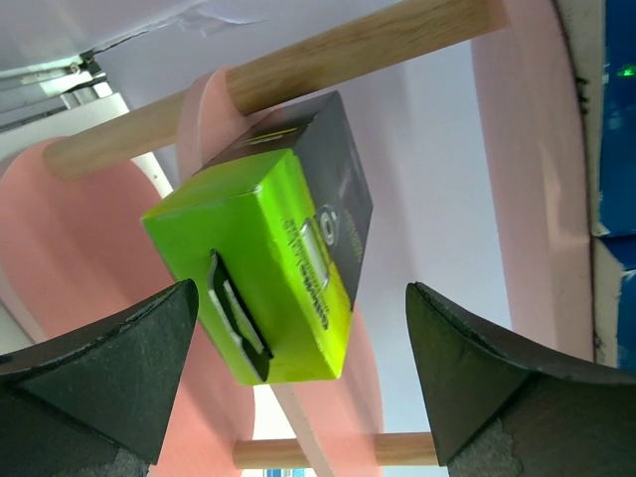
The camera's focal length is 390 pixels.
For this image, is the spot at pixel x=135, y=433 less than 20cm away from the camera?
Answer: Yes.
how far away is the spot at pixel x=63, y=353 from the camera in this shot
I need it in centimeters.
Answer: 8.0cm.
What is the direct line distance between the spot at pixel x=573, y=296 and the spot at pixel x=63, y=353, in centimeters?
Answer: 19.6cm.
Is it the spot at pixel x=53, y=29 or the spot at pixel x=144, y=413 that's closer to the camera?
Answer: The spot at pixel x=144, y=413.
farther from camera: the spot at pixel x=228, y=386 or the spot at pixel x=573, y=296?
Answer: The spot at pixel x=228, y=386.
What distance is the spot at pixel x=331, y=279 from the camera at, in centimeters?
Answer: 19.0cm.
